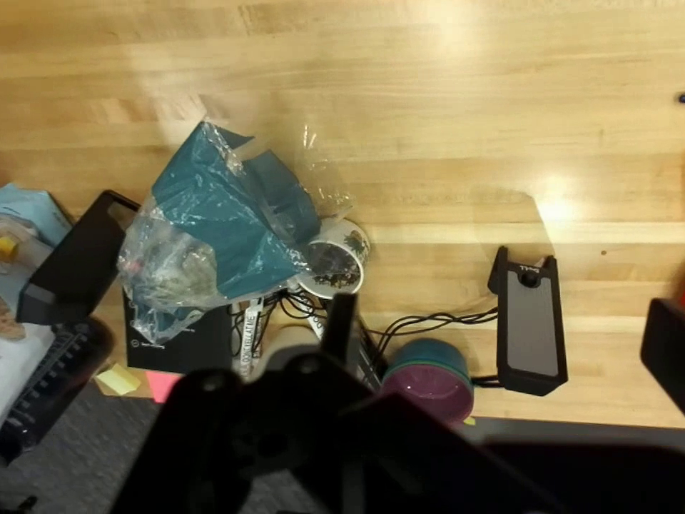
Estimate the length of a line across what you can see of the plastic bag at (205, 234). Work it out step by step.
Physical size ~ 14.5 cm
Endpoints: (148, 197), (283, 286)
Size in pixels = sqrt((283 - 148)**2 + (286 - 197)**2) = 162 px
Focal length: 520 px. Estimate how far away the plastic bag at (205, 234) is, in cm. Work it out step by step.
Distance from the camera = focal length * physical size / size in pixels = 520 * 14.5 / 162 = 46.5 cm
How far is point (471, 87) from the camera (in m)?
0.494
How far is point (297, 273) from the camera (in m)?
0.461
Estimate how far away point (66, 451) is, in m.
2.210
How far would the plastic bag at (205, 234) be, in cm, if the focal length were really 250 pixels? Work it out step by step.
Distance from the camera = focal length * physical size / size in pixels = 250 * 14.5 / 162 = 22.4 cm
